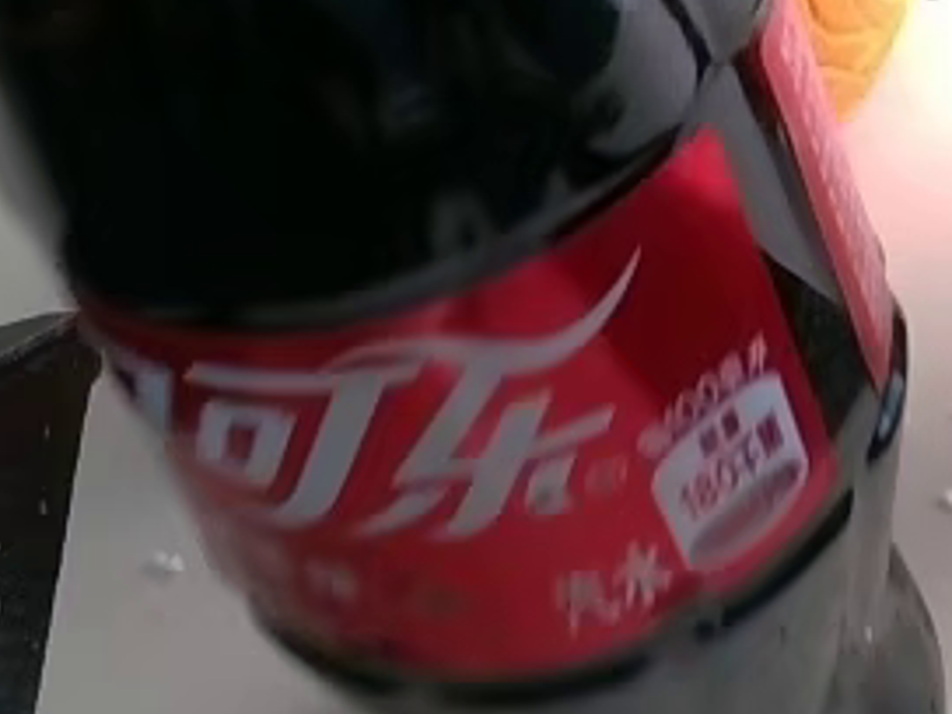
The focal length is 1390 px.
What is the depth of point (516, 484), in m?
0.079
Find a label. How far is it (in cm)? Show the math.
Position in the image: (470, 484)
Edge pixels: (204, 524), (797, 355)
Size in the image = √((797 − 204)² + (524 − 355)²) = 617 px
Real size ≈ 3.8 cm
Depth = focal length × real size / size in the image = 1390 × 3.8 / 617 = 8.6 cm
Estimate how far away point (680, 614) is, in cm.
8.9
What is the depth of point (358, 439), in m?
0.078
